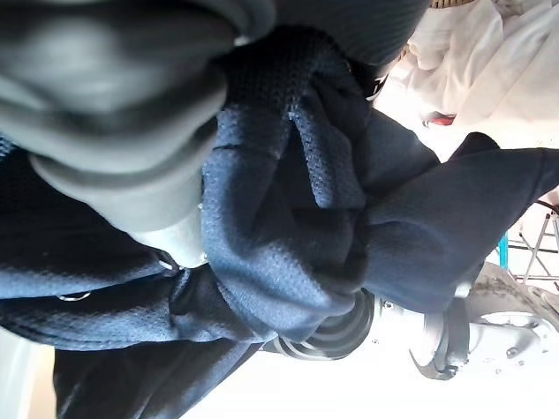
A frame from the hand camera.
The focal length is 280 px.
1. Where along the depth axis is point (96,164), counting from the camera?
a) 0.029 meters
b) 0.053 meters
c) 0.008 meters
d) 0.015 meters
b) 0.053 meters
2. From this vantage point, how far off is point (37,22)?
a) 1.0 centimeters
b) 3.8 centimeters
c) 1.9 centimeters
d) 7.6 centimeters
b) 3.8 centimeters
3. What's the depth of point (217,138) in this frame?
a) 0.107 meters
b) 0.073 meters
b) 0.073 meters
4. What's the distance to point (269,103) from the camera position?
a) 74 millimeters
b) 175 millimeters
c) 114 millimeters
a) 74 millimeters
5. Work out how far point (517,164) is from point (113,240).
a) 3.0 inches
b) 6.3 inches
b) 6.3 inches
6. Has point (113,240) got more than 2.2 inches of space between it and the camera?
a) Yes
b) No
a) Yes
